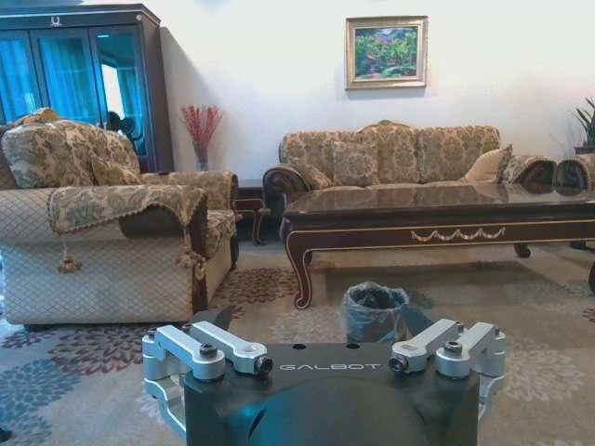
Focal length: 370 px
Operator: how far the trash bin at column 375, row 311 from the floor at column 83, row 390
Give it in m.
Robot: 1.05 m
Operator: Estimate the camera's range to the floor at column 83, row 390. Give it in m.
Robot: 1.28 m
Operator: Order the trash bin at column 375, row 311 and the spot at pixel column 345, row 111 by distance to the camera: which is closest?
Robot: the trash bin at column 375, row 311
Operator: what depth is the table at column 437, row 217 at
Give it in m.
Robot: 1.76 m
